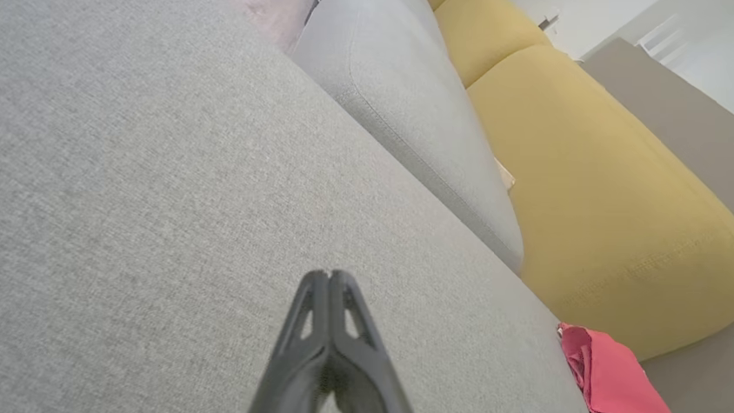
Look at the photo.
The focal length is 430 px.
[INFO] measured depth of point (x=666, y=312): 833 mm
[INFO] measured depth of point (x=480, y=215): 802 mm
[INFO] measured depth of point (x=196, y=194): 207 mm
